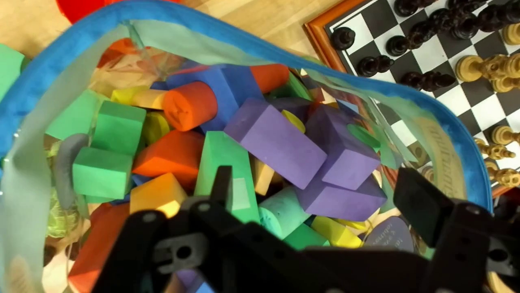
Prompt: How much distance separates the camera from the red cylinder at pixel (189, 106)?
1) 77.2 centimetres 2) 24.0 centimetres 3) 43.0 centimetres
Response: 2

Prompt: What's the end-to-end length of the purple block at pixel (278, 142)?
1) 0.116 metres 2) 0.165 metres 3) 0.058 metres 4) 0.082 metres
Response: 4

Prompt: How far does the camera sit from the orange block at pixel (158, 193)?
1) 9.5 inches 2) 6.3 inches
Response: 1

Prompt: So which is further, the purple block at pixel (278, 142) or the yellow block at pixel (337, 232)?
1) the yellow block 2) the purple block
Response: 1

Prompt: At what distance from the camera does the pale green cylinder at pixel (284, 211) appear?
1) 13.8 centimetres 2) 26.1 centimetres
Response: 2

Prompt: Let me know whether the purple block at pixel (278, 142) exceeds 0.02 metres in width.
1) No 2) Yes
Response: 2

